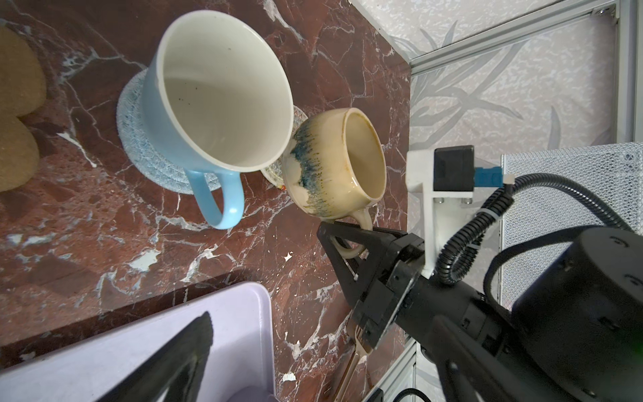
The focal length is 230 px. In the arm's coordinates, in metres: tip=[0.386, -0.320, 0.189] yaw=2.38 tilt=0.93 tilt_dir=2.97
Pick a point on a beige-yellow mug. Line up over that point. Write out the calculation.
Beige-yellow mug: at (333, 162)
Where the gripper would land: (178, 258)
Offset right in the image ~ 0.075 m
Offset up in the image ~ 0.079 m
Image right, in the arm's axes = (cos(yaw), sin(yaw)) = (cos(2.38), sin(2.38)) = (-0.724, 0.690)
Image up, in the arm's axes = (-sin(yaw), cos(yaw)) = (-0.690, -0.724)
Move = offset right * image right + offset up * image up = 0.075 * (-0.724, 0.690) + 0.079 * (-0.690, -0.724) = (-0.109, -0.005) m
Goal = tip + move = (0.386, -0.320) + (-0.109, -0.005) = (0.277, -0.325) m
Length of the move = sqrt((-0.109)**2 + (-0.005)**2) = 0.109 m
Lined up before moving (within 0.02 m)? 0.109 >= 0.02, so no
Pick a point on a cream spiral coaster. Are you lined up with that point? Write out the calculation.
Cream spiral coaster: at (274, 173)
Where the gripper would land: (178, 258)
Offset right in the image ~ 0.101 m
Offset up in the image ~ 0.081 m
Image right, in the arm's axes = (cos(yaw), sin(yaw)) = (cos(2.38), sin(2.38)) = (-0.724, 0.690)
Image up, in the arm's axes = (-sin(yaw), cos(yaw)) = (-0.690, -0.724)
Move = offset right * image right + offset up * image up = 0.101 * (-0.724, 0.690) + 0.081 * (-0.690, -0.724) = (-0.129, 0.011) m
Goal = tip + move = (0.386, -0.320) + (-0.129, 0.011) = (0.257, -0.309) m
Length of the move = sqrt((-0.129)**2 + 0.011**2) = 0.129 m
Lined up (within 0.02 m)? 0.129 >= 0.02, so no
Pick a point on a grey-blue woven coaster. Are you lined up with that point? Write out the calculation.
Grey-blue woven coaster: at (139, 139)
Where the gripper would land: (178, 258)
Offset right in the image ~ -0.030 m
Offset up in the image ~ 0.097 m
Image right, in the arm's axes = (cos(yaw), sin(yaw)) = (cos(2.38), sin(2.38)) = (-0.724, 0.690)
Image up, in the arm's axes = (-sin(yaw), cos(yaw)) = (-0.690, -0.724)
Move = offset right * image right + offset up * image up = -0.030 * (-0.724, 0.690) + 0.097 * (-0.690, -0.724) = (-0.045, -0.091) m
Goal = tip + move = (0.386, -0.320) + (-0.045, -0.091) = (0.341, -0.411) m
Length of the move = sqrt((-0.045)**2 + (-0.091)**2) = 0.102 m
Lined up (within 0.02 m)? 0.102 >= 0.02, so no
